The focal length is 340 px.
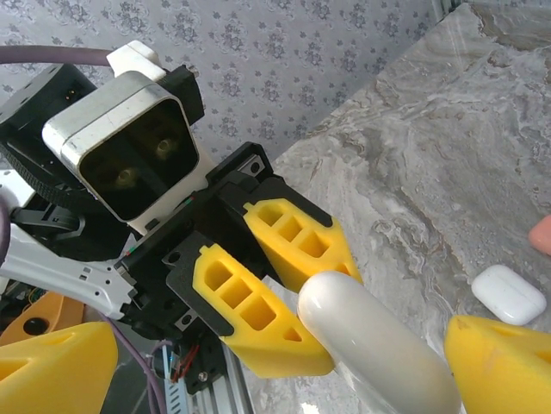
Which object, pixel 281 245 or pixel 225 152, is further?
pixel 225 152

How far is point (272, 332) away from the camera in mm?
120

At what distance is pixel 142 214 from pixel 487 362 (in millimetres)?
128

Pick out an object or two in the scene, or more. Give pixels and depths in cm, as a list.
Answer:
- marble [413,198]: 47.2 cm

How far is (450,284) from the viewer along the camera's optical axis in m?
0.38

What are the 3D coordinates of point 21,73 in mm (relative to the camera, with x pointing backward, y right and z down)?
(-543, -418, -216)

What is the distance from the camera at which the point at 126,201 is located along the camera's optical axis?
0.13 meters

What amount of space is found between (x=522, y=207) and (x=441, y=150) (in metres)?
0.14

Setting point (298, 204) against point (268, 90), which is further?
point (268, 90)

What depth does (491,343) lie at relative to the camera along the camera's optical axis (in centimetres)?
7.5

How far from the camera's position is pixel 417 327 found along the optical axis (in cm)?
37.4

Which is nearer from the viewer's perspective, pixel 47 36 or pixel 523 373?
pixel 523 373

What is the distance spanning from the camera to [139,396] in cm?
54.5

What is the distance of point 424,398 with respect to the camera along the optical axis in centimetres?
9.1

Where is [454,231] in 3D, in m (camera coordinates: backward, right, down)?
(-0.412, 0.218, 0.031)

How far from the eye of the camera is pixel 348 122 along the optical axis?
25.65 inches

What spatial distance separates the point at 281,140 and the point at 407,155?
0.33m

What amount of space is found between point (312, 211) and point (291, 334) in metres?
0.05
